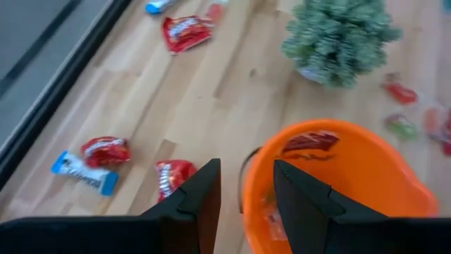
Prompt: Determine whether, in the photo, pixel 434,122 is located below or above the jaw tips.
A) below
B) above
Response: B

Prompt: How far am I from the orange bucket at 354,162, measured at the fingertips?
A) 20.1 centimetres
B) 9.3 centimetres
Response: A

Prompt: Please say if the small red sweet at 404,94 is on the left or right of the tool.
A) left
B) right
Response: B

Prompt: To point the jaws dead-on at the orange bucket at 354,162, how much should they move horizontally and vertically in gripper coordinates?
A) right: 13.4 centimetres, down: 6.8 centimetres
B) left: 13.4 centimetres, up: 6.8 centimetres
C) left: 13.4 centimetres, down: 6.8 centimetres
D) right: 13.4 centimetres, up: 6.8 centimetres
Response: A

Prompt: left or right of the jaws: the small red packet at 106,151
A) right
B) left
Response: B

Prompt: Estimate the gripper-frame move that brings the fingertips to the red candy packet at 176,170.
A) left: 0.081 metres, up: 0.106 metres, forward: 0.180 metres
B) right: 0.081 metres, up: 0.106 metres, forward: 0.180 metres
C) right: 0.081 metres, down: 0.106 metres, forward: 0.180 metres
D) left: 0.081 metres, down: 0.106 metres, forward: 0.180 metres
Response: D

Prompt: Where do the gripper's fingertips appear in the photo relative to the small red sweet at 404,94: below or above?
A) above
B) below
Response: B

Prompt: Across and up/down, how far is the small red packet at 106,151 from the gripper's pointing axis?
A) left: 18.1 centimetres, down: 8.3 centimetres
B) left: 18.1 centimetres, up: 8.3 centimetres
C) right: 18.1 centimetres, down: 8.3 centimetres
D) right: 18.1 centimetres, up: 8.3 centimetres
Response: A

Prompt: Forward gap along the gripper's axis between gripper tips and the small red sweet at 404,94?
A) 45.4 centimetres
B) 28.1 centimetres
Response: B

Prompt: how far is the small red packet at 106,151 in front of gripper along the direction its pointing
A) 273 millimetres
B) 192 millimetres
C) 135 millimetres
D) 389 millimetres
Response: B

